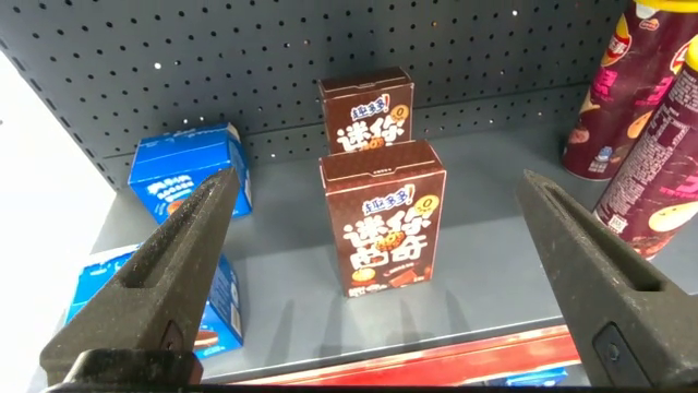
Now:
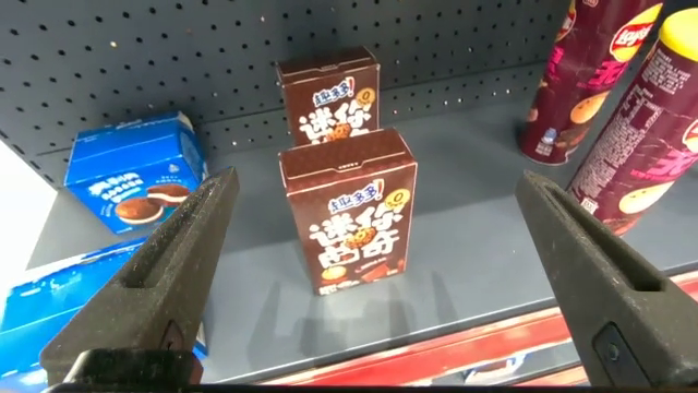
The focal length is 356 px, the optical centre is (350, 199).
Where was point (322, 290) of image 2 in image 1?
[351, 292]
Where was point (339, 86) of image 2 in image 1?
[376, 102]
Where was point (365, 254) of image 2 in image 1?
[394, 258]
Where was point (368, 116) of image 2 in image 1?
[401, 131]
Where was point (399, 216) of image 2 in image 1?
[428, 222]
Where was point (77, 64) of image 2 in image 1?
[146, 80]
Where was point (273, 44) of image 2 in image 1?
[316, 64]
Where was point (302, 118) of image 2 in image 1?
[340, 131]
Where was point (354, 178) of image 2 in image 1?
[387, 182]
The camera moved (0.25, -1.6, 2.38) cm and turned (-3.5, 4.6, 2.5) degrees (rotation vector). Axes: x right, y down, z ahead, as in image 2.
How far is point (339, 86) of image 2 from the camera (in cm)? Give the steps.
In image 1: (376, 102)
Lens distortion: small
With the camera's turn undone = (376, 102) rotated by (3.5, -4.6, -2.5) degrees = (343, 78)
Shift in y = 78 − 86 = -8 px, too small to triangulate
Depth ≈ 38.2 cm
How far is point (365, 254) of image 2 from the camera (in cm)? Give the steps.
In image 1: (394, 258)
Lens distortion: small
With the camera's turn undone = (394, 258) rotated by (3.5, -4.6, -2.5) degrees = (367, 234)
Shift in y = 234 − 254 = -20 px
Pixels from centre = 234 − 199 = 35 px
Depth = (focal length × move down − pixels from centre × move ahead) / shift = (356 × (-1.6) − 35 × 2.38) / (-20) = (-569.6 − 83.3) / (-20) = -652.9 / (-20) = 32.6 cm
